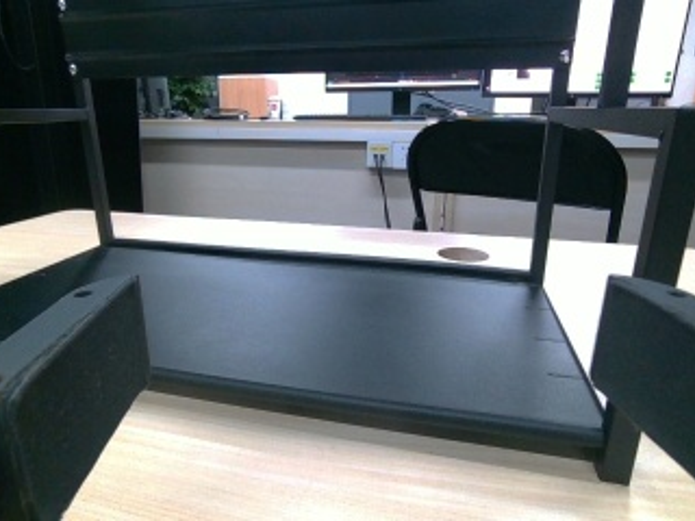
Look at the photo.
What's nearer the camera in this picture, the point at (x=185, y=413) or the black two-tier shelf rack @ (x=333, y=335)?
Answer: point at (x=185, y=413)
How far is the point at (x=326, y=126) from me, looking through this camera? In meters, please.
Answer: 1.585
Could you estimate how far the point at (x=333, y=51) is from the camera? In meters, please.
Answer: 0.312
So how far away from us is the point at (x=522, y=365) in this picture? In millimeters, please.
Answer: 239
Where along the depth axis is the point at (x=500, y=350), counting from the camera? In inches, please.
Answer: 10.0
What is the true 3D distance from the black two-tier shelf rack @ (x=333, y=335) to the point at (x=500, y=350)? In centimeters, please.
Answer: 9.0
